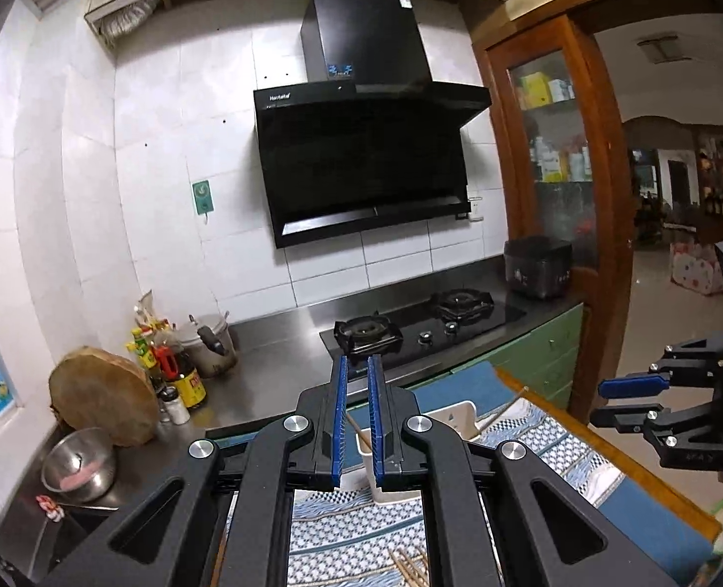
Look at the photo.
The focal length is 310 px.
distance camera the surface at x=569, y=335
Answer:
around 113.1 centimetres
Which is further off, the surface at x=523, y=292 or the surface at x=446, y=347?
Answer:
the surface at x=523, y=292
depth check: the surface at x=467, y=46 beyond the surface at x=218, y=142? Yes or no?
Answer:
yes
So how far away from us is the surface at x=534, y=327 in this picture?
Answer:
around 102.9 centimetres
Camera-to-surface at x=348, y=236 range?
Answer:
around 128.4 centimetres
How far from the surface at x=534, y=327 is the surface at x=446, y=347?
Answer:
around 37.7 centimetres
